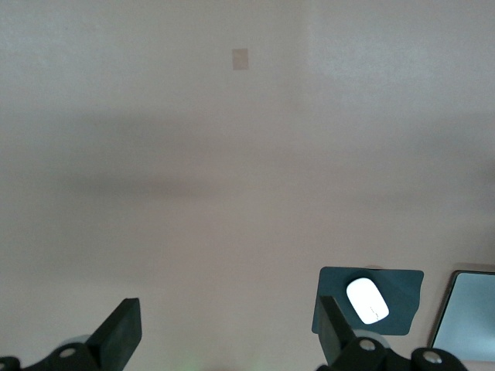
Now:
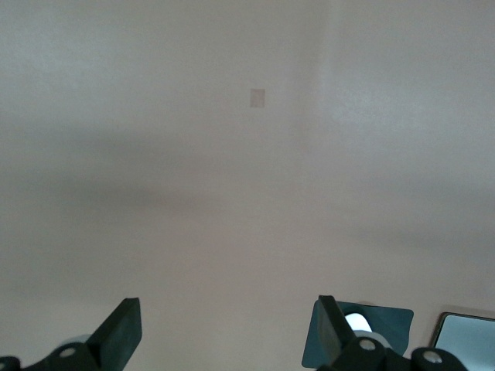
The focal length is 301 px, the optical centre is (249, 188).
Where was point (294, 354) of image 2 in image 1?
[303, 321]
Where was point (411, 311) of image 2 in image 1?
[422, 272]
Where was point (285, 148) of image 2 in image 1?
[276, 112]
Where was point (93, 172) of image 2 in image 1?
[78, 156]
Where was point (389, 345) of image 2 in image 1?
[400, 307]
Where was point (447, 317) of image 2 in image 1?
[459, 275]
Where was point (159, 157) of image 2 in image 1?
[144, 133]
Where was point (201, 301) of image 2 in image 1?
[204, 276]
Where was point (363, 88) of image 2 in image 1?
[356, 36]
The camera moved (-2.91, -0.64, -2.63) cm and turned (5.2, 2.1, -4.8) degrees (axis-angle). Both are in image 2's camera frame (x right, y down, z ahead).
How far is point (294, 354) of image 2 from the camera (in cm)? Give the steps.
Same point in image 1: (303, 321)
Lens distortion: small
With the camera's turn undone = (303, 321) rotated by (-5.2, -2.1, 4.8) degrees = (281, 358)
Parallax in x = 281 − 294 = -13 px
Pixels from centre = 281 − 249 = 32 px
Depth = (focal length × move right − pixels from centre × move ahead) ÷ parallax = (301 × (-2.91) − 32 × (-2.63)) ÷ (-13) = (-875.91 − (-84.16)) ÷ (-13) = -791.75 ÷ (-13) = 60.9 cm
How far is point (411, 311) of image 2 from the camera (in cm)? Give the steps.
Same point in image 1: (422, 272)
Lens distortion: small
With the camera's turn undone = (422, 272) rotated by (-5.2, -2.1, 4.8) degrees = (404, 314)
Parallax in x = 404 − 411 = -7 px, too small to triangulate
Depth ≈ 59.5 cm
